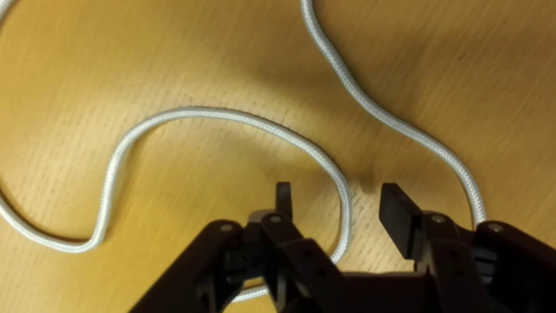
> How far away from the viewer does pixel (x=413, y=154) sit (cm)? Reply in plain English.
Pixel (x=413, y=154) has a depth from the camera of 18.7cm.
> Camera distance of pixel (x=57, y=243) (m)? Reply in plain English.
From the viewpoint of this photo, pixel (x=57, y=243) is 0.214m away.
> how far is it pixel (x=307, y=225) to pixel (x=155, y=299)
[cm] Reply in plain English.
Pixel (x=155, y=299) lies at a distance from pixel (x=307, y=225) of about 12.8cm.
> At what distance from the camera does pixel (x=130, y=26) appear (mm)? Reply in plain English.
In camera coordinates, pixel (x=130, y=26) has a depth of 186mm.
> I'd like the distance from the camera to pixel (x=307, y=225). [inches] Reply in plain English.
Seen from the camera, pixel (x=307, y=225) lies at a depth of 7.9in.
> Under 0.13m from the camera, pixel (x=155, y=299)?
Yes.
